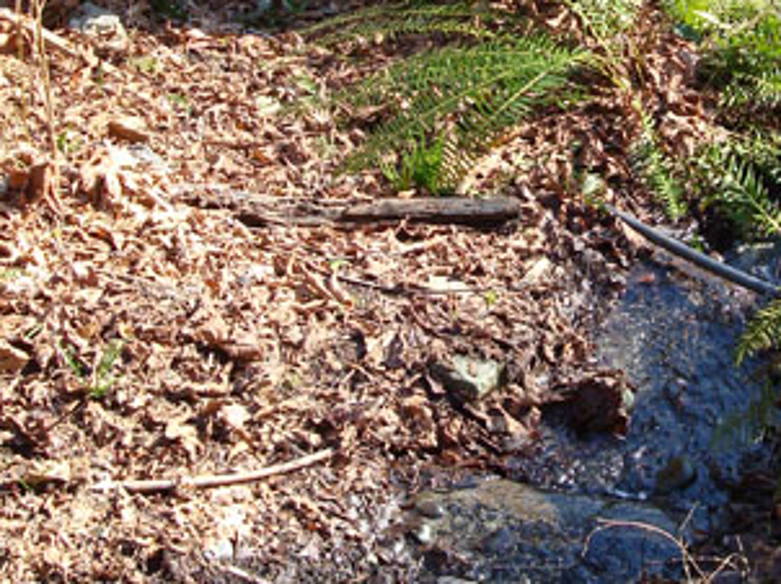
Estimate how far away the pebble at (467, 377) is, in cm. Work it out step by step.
Endpoints: (433, 374), (502, 374)
True span ≈ 19.4 cm
Span in pixels = 502 - 433 = 69 px
Focal length ≈ 1430 px
Distance from the camera = focal length × true span / span in pixels = 1430 × 19.4 / 69 = 402.1 cm
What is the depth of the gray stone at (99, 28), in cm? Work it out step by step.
Endpoints: (70, 19), (128, 40)
True span ≈ 23.0 cm
Span in pixels = √((128 - 70)² + (40 - 19)²) = 62 px
Distance from the camera = focal length × true span / span in pixels = 1430 × 23.0 / 62 = 530.5 cm
